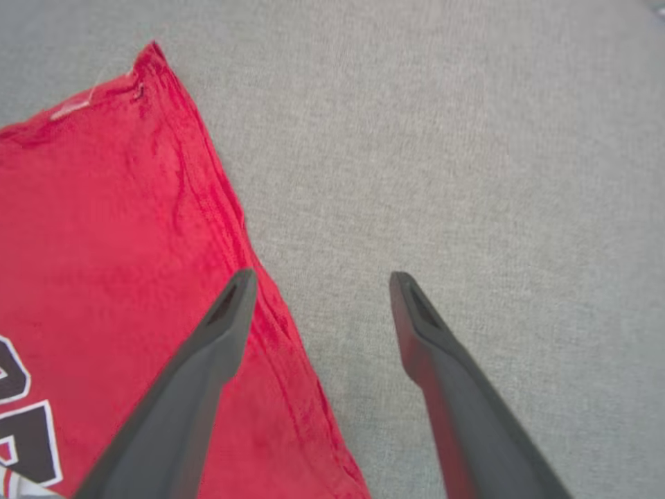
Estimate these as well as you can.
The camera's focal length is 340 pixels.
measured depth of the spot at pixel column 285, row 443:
18.9 cm.
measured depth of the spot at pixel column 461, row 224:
22.2 cm.
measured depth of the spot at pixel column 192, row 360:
7.1 cm.
